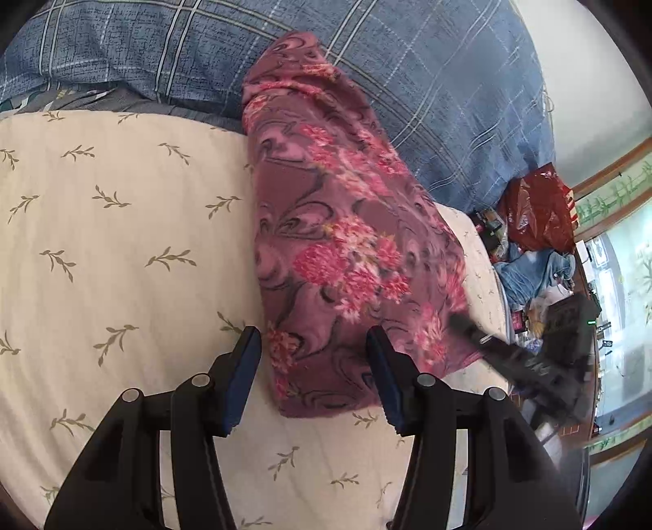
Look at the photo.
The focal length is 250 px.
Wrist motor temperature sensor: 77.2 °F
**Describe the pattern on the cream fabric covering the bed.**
The cream fabric has a scattered print of small green leafy sprigs.

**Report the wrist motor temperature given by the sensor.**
The wrist motor temperature is 77.2 °F.

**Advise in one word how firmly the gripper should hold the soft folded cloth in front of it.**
Gently

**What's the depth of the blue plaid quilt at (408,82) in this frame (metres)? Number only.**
0.261

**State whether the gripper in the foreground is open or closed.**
The gripper is open, with its two jaws spread apart.

